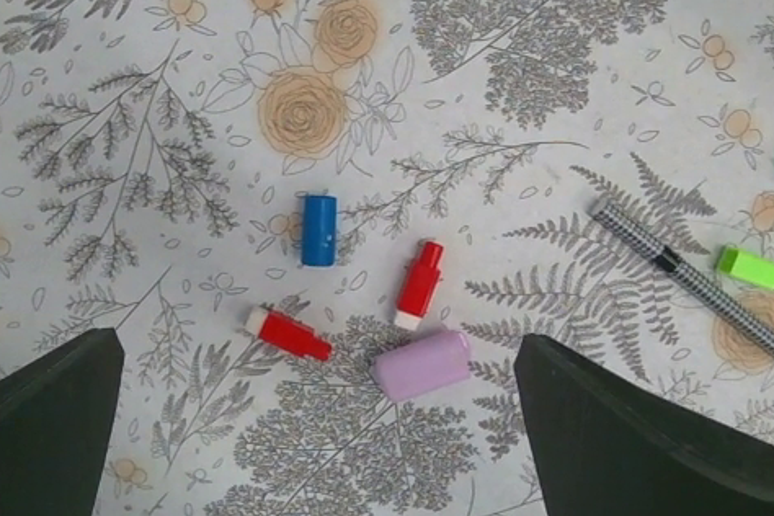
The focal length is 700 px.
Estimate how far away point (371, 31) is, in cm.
31.1
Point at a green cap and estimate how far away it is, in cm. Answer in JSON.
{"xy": [743, 265], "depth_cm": 31.6}
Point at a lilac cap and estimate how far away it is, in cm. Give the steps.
Pixel: (417, 369)
Endpoints: (377, 381), (468, 350)
Size in the image = √((468 - 377)² + (381 - 350)²) = 96 px
Physical size ≈ 4.3 cm
Distance from the camera = focal length × physical size / size in the image = 700 × 4.3 / 96 = 31.4 cm
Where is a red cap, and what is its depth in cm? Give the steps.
Pixel: (273, 325)
Endpoints: (248, 315), (330, 354)
Size in the image = √((330 - 248)² + (354 - 315)²) = 91 px
Physical size ≈ 4.1 cm
Distance from the camera = focal length × physical size / size in the image = 700 × 4.1 / 91 = 31.5 cm
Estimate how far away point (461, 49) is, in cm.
31.2
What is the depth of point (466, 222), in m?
0.324
